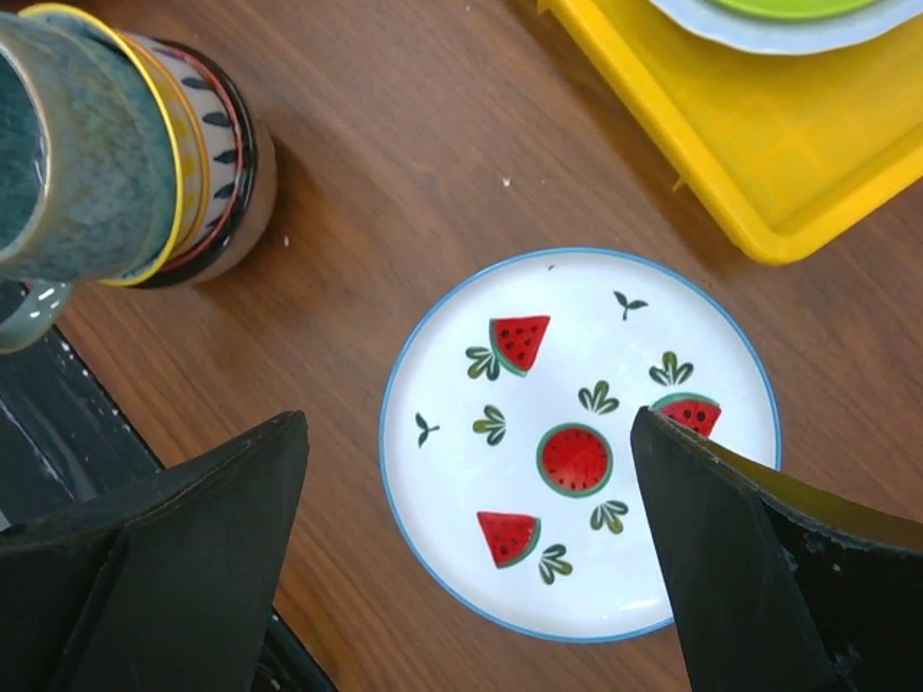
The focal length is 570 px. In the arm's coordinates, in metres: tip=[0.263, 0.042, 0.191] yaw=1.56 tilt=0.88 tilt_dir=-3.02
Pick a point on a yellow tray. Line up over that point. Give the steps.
Yellow tray: pixel (789, 147)
Where the gripper would land: (516, 386)
Error right in the image ~ 0.145 m
Error up in the image ~ 0.129 m
Image right, in the arm's axes = (cos(yaw), sin(yaw)) = (cos(1.56), sin(1.56)) = (0.011, 1.000)
Image up, in the arm's axes = (-sin(yaw), cos(yaw)) = (-1.000, 0.011)
Move = error right * image right + error up * image up = 0.145 * (0.011, 1.000) + 0.129 * (-1.000, 0.011) = (-0.127, 0.146) m
New position = tip + move = (0.263, 0.042) + (-0.127, 0.146) = (0.136, 0.188) m
Length of the move = sqrt((-0.127)**2 + 0.146**2) = 0.194 m
Lined up already (within 0.02 m)? 0.194 >= 0.02, so no
